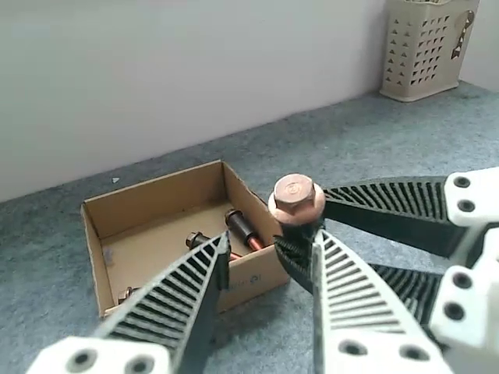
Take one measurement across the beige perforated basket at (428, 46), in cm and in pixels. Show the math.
True size ≈ 14.3 cm
Opposite edges: (385, 45), (464, 53)
Size in pixels = sqrt((464 - 385)^2 + (53 - 45)^2) = 79 px
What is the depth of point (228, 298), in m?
0.292
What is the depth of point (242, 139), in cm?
53.4
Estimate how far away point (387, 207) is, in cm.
13.9
